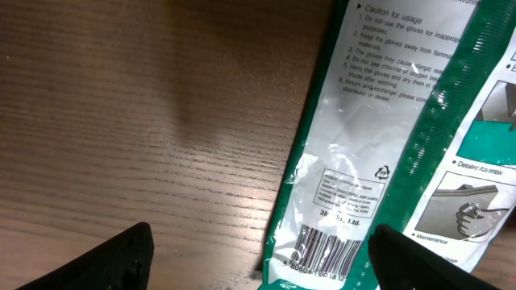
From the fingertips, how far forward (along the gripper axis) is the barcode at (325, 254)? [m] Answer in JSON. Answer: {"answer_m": 0.038}
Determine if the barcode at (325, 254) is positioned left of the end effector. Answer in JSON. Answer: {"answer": false}
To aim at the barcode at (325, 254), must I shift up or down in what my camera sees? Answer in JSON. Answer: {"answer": "down"}
